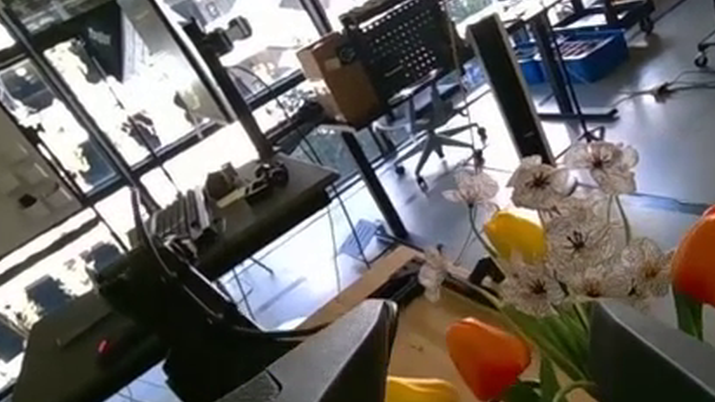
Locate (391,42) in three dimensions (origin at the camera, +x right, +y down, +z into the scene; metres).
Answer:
(0.160, -0.702, 2.535)

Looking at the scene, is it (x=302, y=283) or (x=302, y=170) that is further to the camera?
(x=302, y=283)

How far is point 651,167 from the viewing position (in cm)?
246.5

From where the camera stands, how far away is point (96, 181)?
3.57 m

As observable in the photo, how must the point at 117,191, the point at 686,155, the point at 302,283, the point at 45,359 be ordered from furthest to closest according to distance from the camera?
the point at 117,191 > the point at 302,283 > the point at 686,155 > the point at 45,359

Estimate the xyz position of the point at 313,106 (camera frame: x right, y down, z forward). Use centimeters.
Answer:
(-20.9, -47.7, 294.8)

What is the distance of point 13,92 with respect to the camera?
337.4 cm

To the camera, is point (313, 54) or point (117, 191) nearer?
point (313, 54)

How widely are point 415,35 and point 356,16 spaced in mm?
282

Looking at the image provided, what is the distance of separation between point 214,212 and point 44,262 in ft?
7.65

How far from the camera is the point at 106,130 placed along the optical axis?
354.2 cm

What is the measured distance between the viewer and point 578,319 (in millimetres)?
252

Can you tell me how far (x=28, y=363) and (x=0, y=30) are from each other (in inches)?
103.01

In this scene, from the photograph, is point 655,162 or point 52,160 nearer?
point 655,162

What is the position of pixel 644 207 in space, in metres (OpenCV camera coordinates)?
(1.214, 0.023, 2.235)

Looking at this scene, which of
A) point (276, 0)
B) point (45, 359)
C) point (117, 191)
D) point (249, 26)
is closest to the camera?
point (45, 359)

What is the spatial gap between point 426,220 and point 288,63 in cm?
156.6

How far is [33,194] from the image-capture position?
3.10m

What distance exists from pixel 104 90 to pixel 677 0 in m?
4.12

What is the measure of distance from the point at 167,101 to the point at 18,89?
2.412 feet

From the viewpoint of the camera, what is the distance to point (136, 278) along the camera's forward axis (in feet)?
1.69

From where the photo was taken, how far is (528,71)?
3843 mm

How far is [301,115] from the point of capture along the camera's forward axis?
295.6 centimetres
